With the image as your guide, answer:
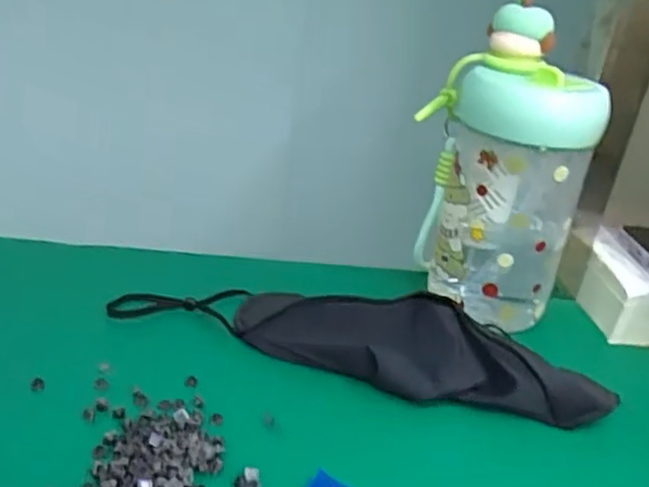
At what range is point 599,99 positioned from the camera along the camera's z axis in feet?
1.238

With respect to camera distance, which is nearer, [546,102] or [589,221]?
[546,102]

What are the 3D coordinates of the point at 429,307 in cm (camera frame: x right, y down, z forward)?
(6.3, 3.8, 39.3)

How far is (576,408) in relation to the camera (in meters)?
0.352

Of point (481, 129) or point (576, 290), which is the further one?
point (576, 290)

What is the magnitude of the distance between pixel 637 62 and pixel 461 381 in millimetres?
217

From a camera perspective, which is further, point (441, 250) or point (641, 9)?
point (441, 250)

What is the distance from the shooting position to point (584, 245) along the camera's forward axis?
19.03 inches

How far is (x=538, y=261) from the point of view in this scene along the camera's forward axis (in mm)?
440

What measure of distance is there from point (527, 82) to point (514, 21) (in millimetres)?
40

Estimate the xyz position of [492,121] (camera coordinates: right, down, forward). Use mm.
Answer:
(98, -71, 386)

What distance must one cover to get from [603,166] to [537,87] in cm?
10.4

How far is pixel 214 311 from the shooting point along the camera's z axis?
41.0cm

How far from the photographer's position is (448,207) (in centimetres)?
42.2

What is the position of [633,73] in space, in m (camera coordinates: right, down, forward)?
(0.186, -0.102, 0.397)

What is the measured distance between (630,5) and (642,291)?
182 mm

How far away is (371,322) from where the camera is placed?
1.284 feet

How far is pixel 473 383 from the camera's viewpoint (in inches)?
14.42

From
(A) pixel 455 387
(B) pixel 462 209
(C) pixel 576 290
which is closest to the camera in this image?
(A) pixel 455 387

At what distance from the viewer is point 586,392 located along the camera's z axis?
35.5 cm

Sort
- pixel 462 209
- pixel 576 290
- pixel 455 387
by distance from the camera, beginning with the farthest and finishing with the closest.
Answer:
pixel 576 290 → pixel 462 209 → pixel 455 387

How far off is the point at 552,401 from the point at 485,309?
11.4 centimetres

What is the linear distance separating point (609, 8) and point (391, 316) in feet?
0.735
